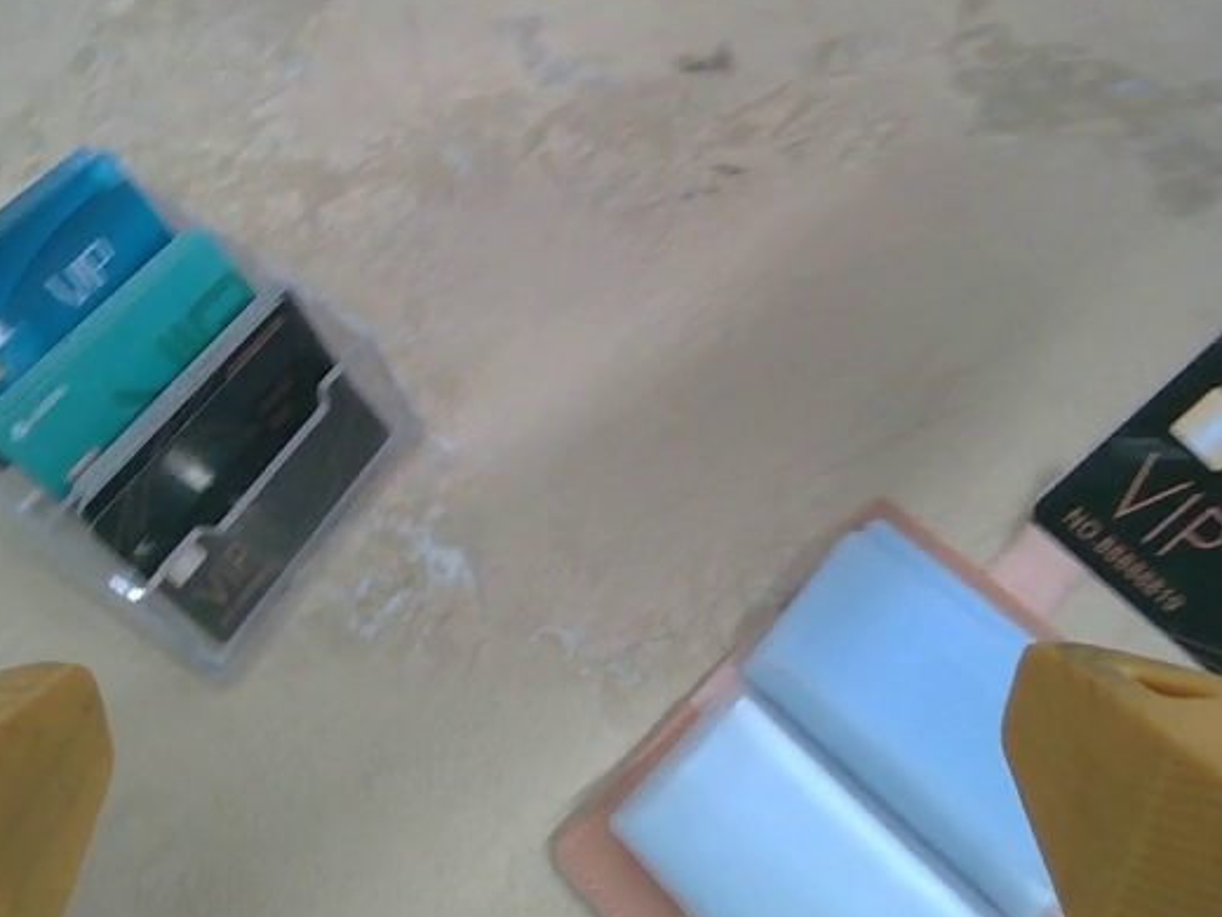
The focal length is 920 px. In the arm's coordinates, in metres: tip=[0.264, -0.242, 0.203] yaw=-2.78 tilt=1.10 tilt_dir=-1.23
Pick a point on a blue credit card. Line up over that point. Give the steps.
Blue credit card: pixel (19, 280)
Going straight down, the gripper lands at: (501, 905)
Gap right in the picture ~ -0.149 m
Gap up in the picture ~ 0.149 m
Picture right, in the arm's axes = (cos(yaw), sin(yaw)) = (cos(-2.78), sin(-2.78)) = (-0.935, -0.354)
Picture up, in the arm's axes = (-sin(yaw), cos(yaw)) = (0.354, -0.935)
Move = gap right * picture right + gap up * picture up = -0.149 * (-0.935, -0.354) + 0.149 * (0.354, -0.935) = (0.192, -0.087) m
Target = tip + move = (0.264, -0.242) + (0.192, -0.087) = (0.456, -0.329) m
Length of the move = sqrt(0.192**2 + (-0.087)**2) = 0.211 m
Already lined up (within 0.02 m)? 0.211 >= 0.02, so no
